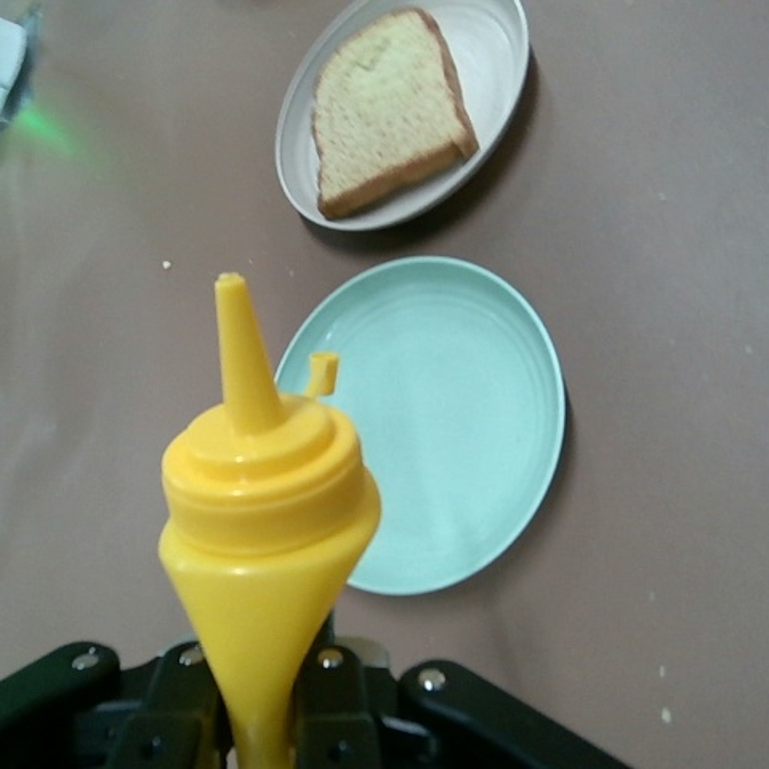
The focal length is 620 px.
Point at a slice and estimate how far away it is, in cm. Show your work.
Location: (393, 127)
Endpoints: (314, 141), (456, 72)
Size in the image = √((456 - 314)² + (141 - 72)²) = 158 px
True size ≈ 11.0 cm
Distance from the camera = focal length × true size / size in the image = 620 × 11.0 / 158 = 43.2 cm
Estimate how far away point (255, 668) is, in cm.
11.0
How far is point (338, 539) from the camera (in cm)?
11.2
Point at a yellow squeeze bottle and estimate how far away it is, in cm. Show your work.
Location: (268, 484)
Endpoints: (167, 499), (357, 557)
Size in the image = √((357 - 167)² + (557 - 499)²) = 199 px
True size ≈ 3.6 cm
Distance from the camera = focal length × true size / size in the image = 620 × 3.6 / 199 = 11.2 cm
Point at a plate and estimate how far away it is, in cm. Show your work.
Location: (450, 377)
Endpoints: (380, 267), (486, 563)
Size in the image = √((486 - 380)² + (563 - 267)²) = 314 px
True size ≈ 19.0 cm
Distance from the camera = focal length × true size / size in the image = 620 × 19.0 / 314 = 37.5 cm
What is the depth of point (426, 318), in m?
0.387
